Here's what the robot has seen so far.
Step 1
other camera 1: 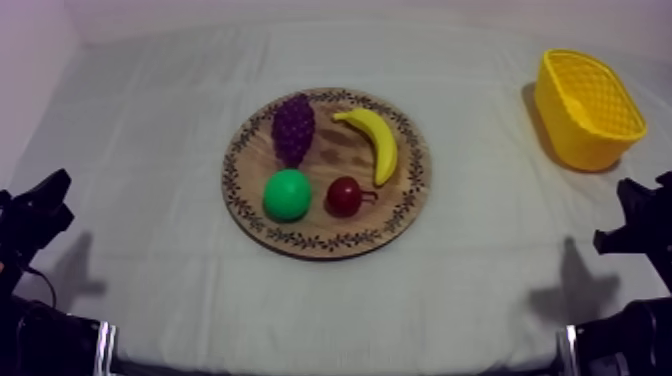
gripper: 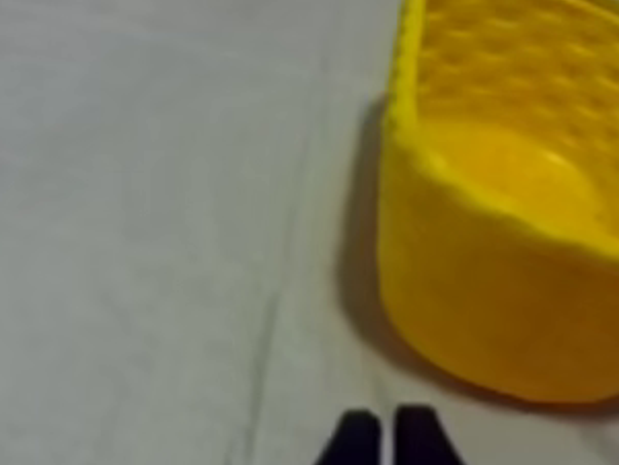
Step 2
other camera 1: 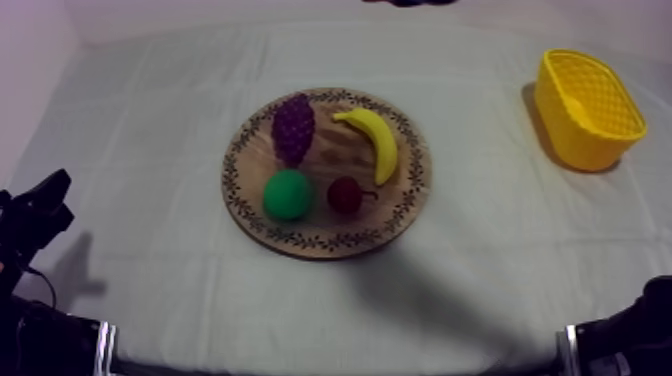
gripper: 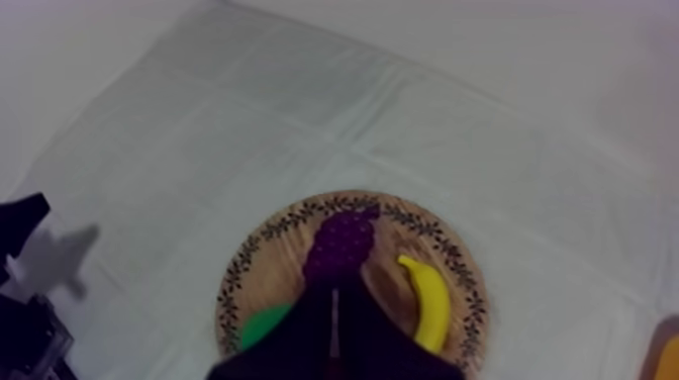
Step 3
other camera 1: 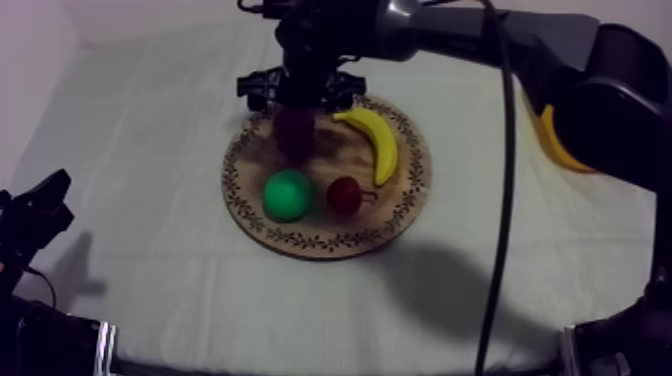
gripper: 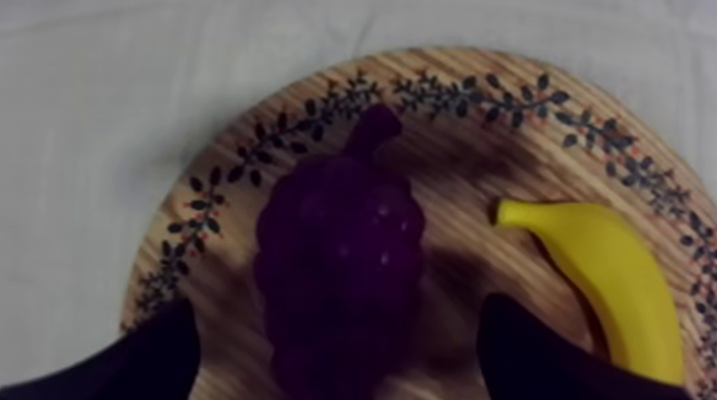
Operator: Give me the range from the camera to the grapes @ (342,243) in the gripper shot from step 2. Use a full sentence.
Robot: The depth of the grapes @ (342,243) in the gripper shot from step 2 is 43.1 cm.
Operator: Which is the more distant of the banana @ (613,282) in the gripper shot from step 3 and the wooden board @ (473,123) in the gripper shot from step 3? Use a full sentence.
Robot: Between the banana @ (613,282) in the gripper shot from step 3 and the wooden board @ (473,123) in the gripper shot from step 3, the object deeper in the scene is the wooden board.
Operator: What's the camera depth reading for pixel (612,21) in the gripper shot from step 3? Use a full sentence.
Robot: From where the picture was taken, pixel (612,21) in the gripper shot from step 3 is about 19.2 cm away.
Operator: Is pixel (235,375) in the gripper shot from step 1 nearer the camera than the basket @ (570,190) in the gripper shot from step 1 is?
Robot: yes
